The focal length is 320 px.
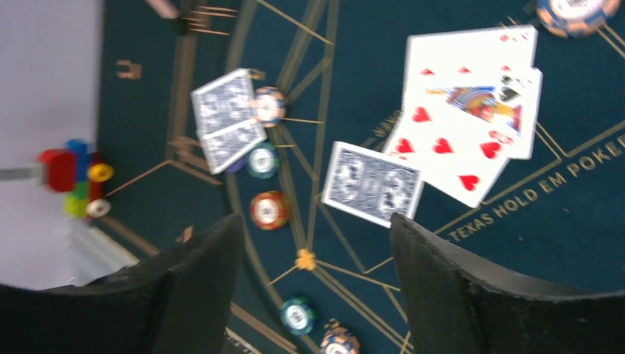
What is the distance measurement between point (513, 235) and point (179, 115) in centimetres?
40.6

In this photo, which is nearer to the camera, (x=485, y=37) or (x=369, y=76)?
(x=485, y=37)

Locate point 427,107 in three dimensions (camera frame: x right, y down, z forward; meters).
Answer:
(0.090, -0.061, 0.263)

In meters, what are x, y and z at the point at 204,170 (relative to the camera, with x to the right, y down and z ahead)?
(-0.148, -0.014, 0.415)

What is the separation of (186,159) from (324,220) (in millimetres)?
224

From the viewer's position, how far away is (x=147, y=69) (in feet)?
1.489

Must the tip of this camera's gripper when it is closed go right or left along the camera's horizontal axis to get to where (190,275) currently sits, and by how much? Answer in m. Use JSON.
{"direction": "left", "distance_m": 0.034}

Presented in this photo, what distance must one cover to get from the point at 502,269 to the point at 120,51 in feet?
1.898

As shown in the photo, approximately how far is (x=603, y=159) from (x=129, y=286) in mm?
273

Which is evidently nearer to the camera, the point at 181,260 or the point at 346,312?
the point at 181,260

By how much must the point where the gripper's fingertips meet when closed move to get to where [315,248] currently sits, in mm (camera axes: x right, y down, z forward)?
(-2, 44, 188)

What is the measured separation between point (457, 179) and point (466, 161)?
0.016m

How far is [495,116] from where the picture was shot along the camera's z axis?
0.783ft

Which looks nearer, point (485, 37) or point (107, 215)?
point (485, 37)

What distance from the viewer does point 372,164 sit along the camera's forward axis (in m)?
0.293

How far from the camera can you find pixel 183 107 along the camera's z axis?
424 millimetres

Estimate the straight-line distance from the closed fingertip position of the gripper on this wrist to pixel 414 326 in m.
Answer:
0.056

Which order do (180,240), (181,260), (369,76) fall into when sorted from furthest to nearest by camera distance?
(180,240) → (369,76) → (181,260)

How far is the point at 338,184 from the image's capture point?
314mm

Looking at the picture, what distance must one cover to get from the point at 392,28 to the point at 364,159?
0.377 feet

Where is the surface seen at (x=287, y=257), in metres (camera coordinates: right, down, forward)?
(-0.035, 0.085, 0.358)

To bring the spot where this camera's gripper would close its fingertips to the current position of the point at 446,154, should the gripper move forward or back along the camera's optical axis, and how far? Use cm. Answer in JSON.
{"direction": "forward", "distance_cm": 11.2}

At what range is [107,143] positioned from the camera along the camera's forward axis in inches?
20.93

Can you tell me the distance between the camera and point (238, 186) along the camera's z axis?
0.384 m

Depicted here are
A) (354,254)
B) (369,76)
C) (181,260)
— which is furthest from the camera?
(354,254)

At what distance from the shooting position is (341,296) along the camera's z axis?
0.326 meters

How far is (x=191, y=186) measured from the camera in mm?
432
